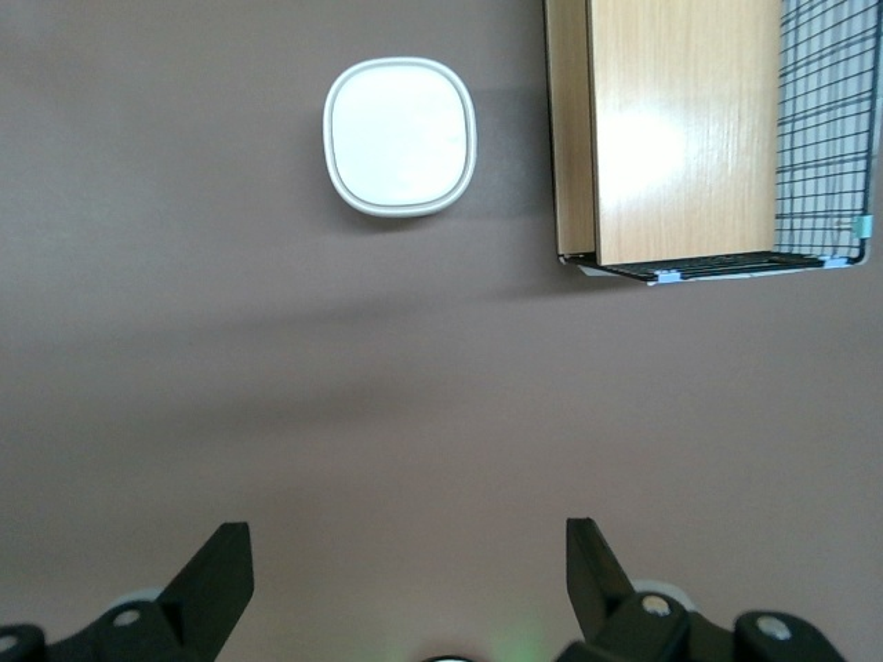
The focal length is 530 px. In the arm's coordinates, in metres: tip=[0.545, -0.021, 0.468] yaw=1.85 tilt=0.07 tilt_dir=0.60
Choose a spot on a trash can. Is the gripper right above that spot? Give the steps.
Trash can: at (402, 135)
Where the gripper would land: (432, 300)
Offset right in the picture ≈ -0.020 m
Offset up in the picture ≈ 0.161 m
Picture right, in the arm's axes = (cos(yaw), sin(yaw)) = (cos(1.85), sin(1.85)) = (-0.276, 0.961)
Picture up, in the arm's axes = (-sin(yaw), cos(yaw)) = (-0.961, -0.276)
Move = offset right × picture right + offset up × picture up = -0.020 × (-0.276, 0.961) + 0.161 × (-0.961, -0.276) = (-0.149, -0.064) m
Goal = tip + move = (0.545, -0.021) + (-0.149, -0.064) = (0.396, -0.085) m
Distance to move = √((-0.149)² + (-0.064)²) = 0.162 m
Lined up (within 0.02 m)? 0.162 ≥ 0.02, so no
